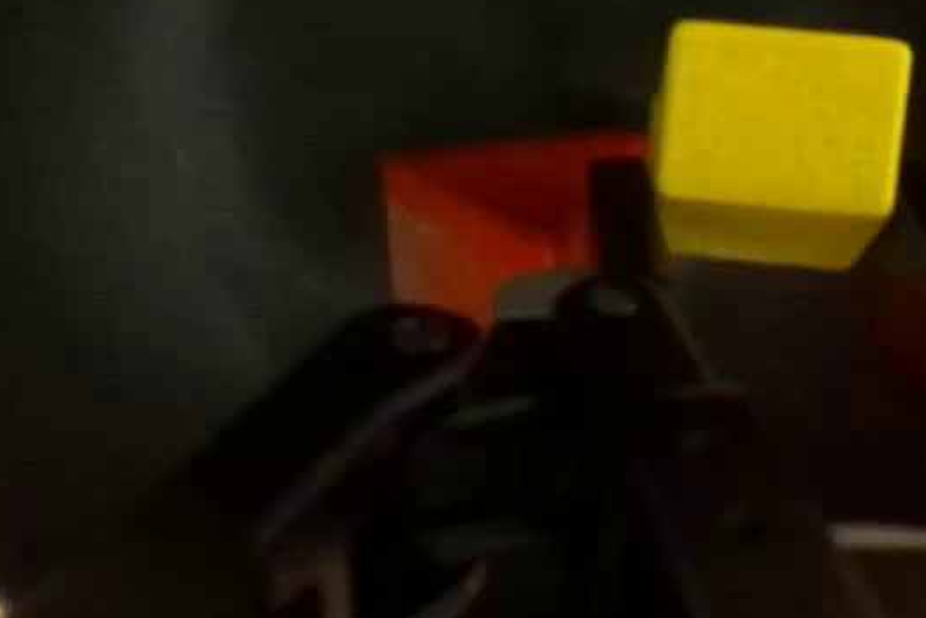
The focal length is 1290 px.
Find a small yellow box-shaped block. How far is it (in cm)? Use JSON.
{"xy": [779, 120], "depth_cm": 15.6}
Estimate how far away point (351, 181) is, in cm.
21.7
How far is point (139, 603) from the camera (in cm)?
8.6
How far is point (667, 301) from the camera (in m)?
0.127
